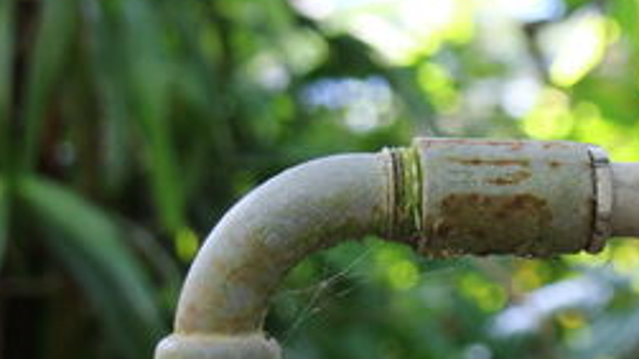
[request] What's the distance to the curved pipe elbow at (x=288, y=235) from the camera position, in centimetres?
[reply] 67.9 centimetres
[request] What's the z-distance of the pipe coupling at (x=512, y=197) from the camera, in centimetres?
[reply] 68.1 centimetres
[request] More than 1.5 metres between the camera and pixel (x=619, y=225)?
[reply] no
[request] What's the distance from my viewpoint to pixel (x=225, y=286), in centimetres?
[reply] 67.9 centimetres
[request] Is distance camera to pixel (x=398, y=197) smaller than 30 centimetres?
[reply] no
